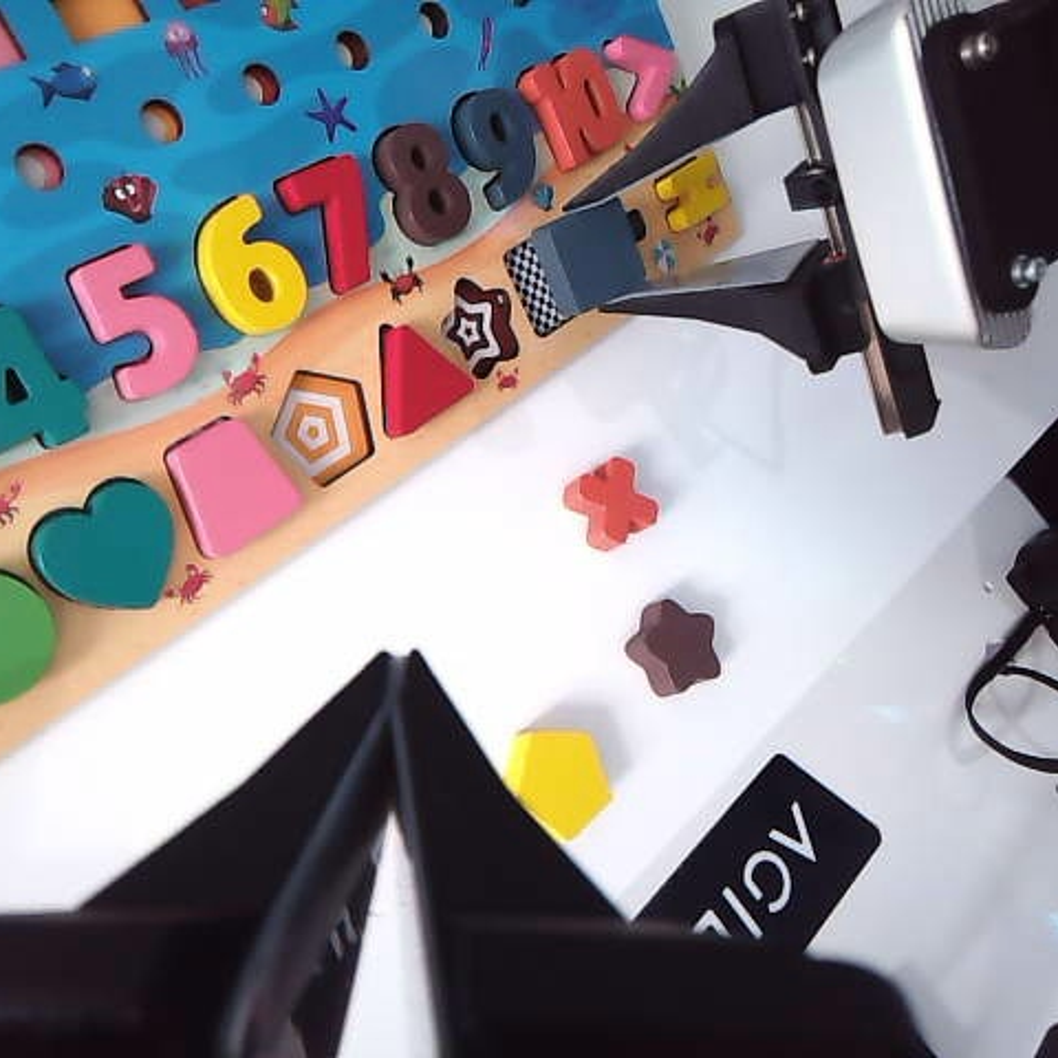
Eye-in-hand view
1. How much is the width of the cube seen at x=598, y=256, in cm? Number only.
3.5
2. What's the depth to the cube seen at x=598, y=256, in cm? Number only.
34.0
